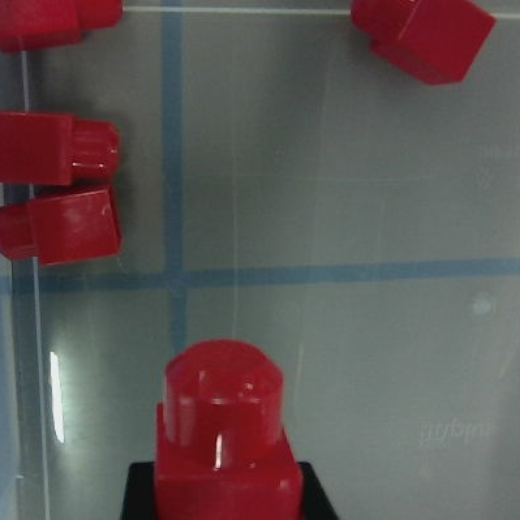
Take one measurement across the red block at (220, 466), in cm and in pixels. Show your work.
Real size ≈ 3.1 cm
Opposite edges: (155, 466), (297, 466)
Apparent size = 297 − 155 = 142 px
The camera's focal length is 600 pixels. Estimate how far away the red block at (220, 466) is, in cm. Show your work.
Distance from the camera = focal length × real size / apparent size = 600 × 3.1 / 142 = 13.1 cm
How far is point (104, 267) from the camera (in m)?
0.316
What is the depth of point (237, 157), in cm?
30.6
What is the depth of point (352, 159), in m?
0.311
